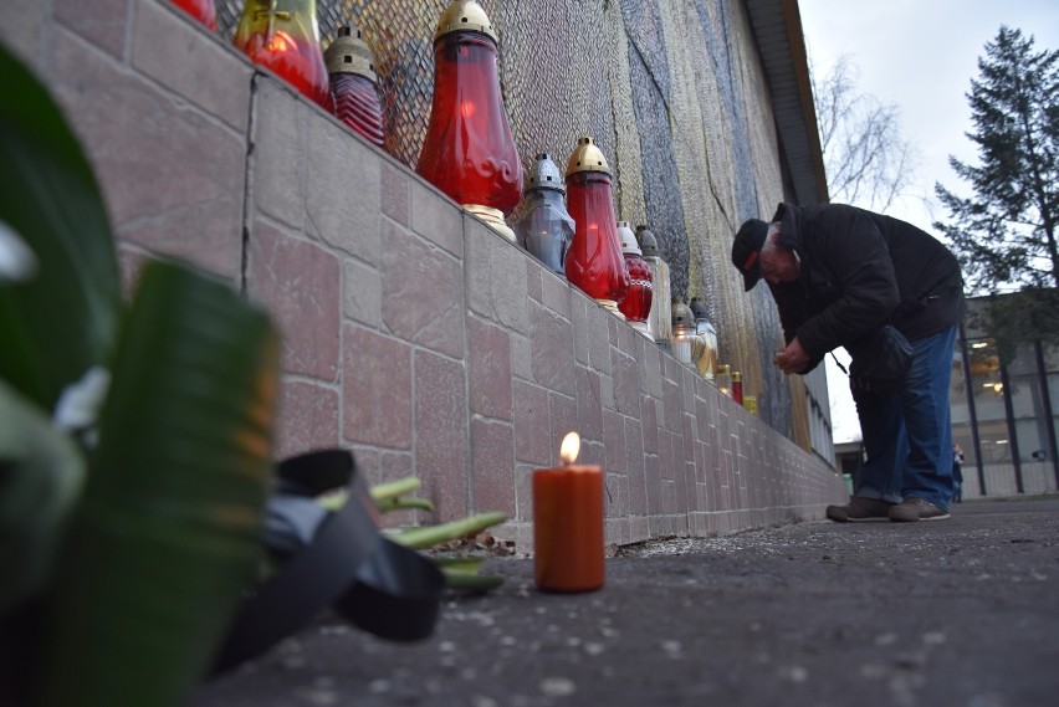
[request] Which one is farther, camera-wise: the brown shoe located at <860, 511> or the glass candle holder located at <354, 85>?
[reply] The brown shoe
